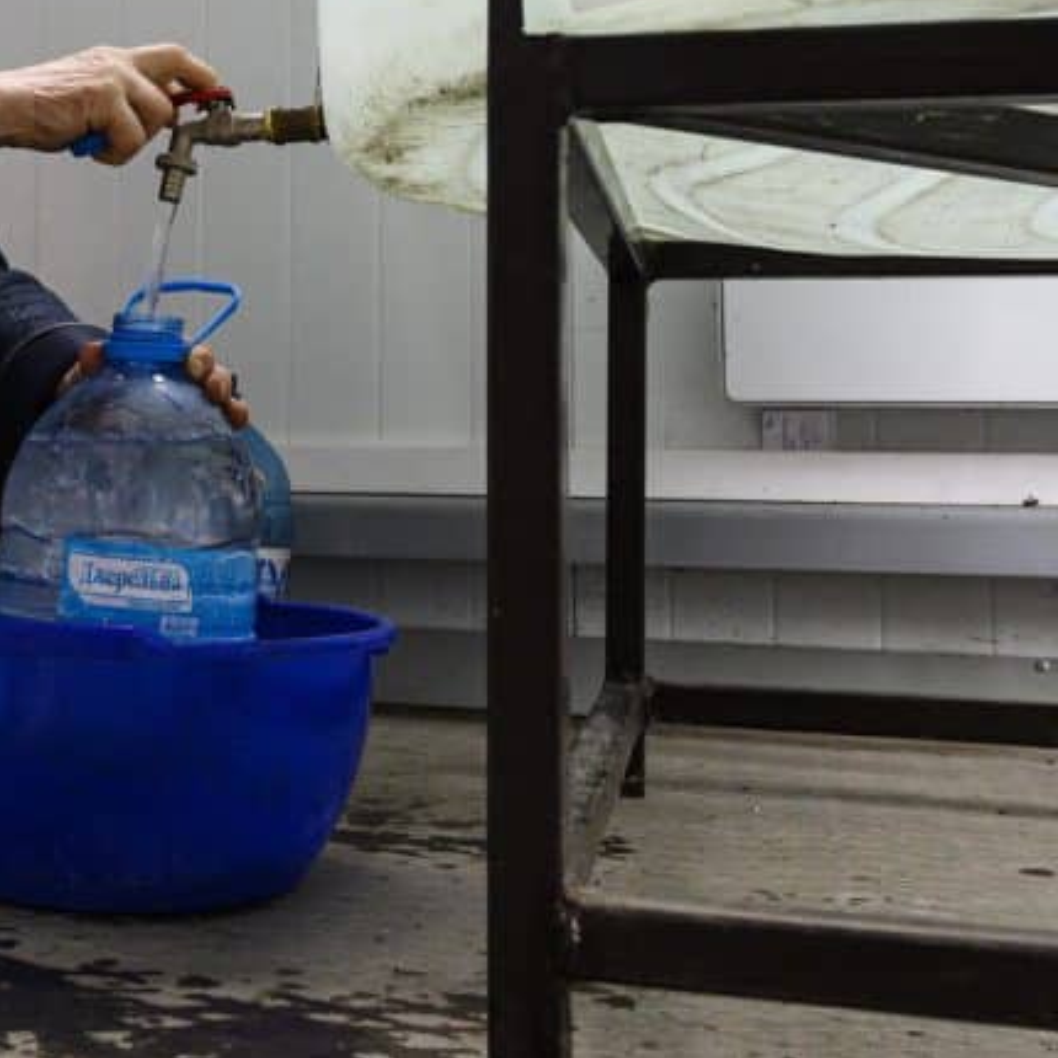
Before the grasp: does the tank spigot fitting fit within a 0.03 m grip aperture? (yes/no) no
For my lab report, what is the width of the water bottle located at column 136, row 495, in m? around 0.19 m
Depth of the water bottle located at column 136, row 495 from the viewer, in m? around 1.97 m
